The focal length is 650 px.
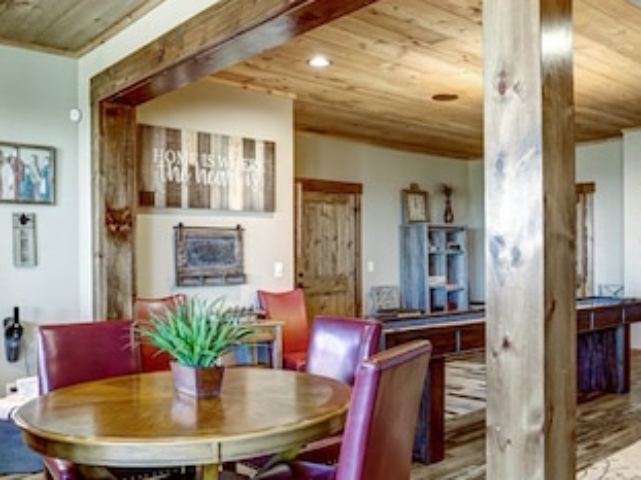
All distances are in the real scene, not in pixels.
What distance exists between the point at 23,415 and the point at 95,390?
384 millimetres

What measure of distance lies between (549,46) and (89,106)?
11.4 ft

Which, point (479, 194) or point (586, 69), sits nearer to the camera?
point (586, 69)

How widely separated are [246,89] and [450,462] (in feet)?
10.7

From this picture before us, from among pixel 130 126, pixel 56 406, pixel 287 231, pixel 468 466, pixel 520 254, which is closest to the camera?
pixel 520 254

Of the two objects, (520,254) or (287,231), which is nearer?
(520,254)

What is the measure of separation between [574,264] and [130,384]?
1842 mm

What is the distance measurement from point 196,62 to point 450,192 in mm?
5875

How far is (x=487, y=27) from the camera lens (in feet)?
6.02

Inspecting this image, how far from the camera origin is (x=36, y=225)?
441 centimetres

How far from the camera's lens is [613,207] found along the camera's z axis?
24.6 feet

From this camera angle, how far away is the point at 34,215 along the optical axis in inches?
174

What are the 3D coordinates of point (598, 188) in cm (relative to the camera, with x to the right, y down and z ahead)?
(338, -62, 763)

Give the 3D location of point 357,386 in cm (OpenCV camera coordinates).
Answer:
(11, 43, 188)

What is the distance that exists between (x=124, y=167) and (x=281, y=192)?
1473mm

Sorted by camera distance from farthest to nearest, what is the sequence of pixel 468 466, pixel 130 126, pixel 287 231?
1. pixel 287 231
2. pixel 130 126
3. pixel 468 466

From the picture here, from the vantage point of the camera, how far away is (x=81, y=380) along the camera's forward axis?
3.02 meters

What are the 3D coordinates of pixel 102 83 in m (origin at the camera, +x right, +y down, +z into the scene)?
(-1.37, -0.98, 4.28)

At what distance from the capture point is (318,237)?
724 cm

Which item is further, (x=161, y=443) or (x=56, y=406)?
(x=56, y=406)

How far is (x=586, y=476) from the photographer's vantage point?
11.5 feet

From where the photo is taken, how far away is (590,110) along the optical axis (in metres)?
5.97

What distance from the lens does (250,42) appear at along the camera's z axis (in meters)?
3.14
